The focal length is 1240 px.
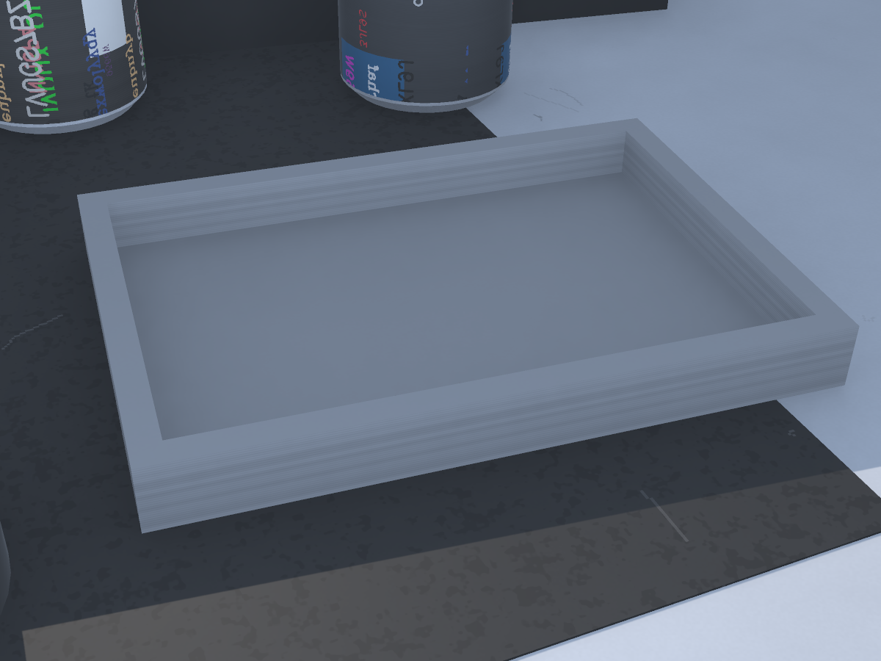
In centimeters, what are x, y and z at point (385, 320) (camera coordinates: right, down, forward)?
(-1.2, -0.2, 27.8)

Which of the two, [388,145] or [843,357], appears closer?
[843,357]

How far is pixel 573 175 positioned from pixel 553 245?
0.117 feet

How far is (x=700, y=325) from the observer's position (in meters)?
0.278

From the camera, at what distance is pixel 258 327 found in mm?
275

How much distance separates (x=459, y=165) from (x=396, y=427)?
109 mm

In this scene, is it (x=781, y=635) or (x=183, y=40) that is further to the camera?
(x=183, y=40)

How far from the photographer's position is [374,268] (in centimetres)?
29.6

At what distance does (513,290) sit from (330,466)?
0.077 meters

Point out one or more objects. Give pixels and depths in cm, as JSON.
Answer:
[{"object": "tray", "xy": [432, 312], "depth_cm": 28.1}]

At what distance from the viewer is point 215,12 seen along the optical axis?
40.4 cm

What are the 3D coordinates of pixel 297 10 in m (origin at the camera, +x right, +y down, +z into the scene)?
(-0.047, -0.106, 0.412)

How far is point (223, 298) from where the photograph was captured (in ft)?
0.934

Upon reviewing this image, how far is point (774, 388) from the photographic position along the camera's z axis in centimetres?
25.9

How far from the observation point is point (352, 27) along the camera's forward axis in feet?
1.202

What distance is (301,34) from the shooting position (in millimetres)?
417

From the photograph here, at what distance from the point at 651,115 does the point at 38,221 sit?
0.593 ft

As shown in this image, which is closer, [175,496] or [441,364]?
[175,496]
